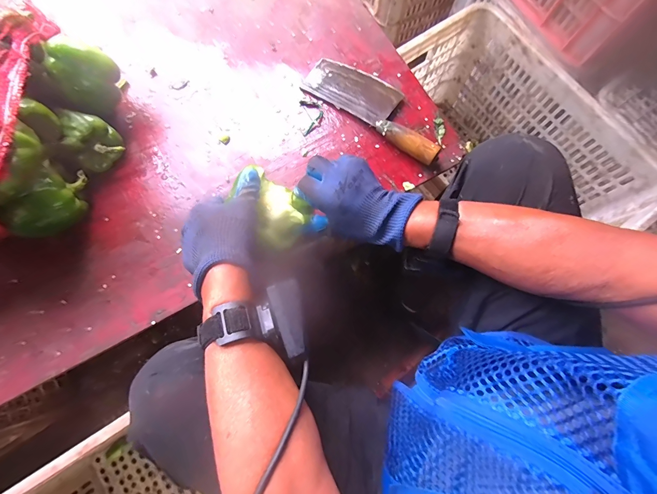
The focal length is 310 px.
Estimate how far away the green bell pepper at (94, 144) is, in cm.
45.3
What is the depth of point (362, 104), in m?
0.470
